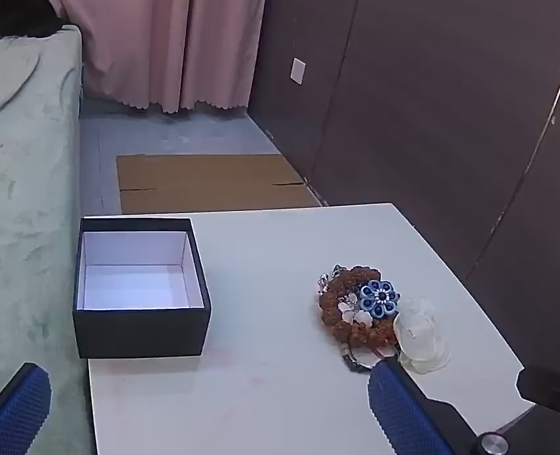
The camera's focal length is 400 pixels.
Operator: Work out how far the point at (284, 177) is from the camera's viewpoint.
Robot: Depth: 5.1 ft.
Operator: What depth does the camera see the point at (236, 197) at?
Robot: The point at (236, 197) sits about 4.5 ft away.
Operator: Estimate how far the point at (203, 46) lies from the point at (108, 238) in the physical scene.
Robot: Straight line: 5.0 ft.
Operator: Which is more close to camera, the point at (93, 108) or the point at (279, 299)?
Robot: The point at (279, 299) sits closer.
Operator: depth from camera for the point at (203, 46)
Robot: I'd estimate 5.4 ft.
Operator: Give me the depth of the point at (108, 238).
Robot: Somewhere near 1.2 ft.
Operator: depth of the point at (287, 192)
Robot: About 4.9 ft.
